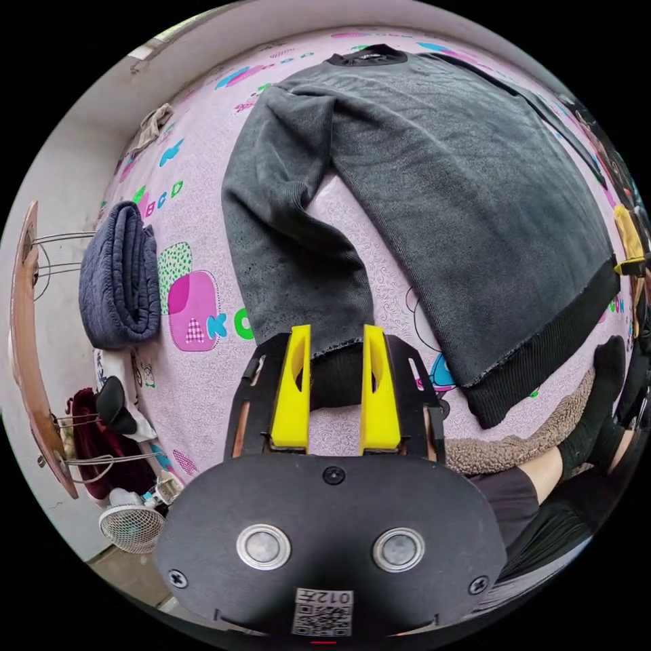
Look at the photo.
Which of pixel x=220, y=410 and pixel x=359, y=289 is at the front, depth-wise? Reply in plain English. Pixel x=359, y=289 sits closer.
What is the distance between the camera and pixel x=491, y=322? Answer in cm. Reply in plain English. Pixel x=491, y=322 sits about 19.3 cm away.
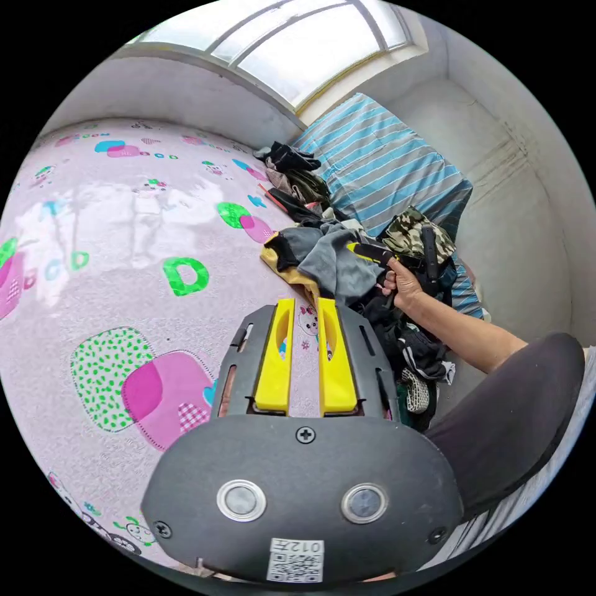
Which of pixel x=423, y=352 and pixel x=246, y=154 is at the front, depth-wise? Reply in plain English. Pixel x=423, y=352 sits closer.
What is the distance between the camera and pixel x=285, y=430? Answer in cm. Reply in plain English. Pixel x=285, y=430 sits about 4.8 cm away.
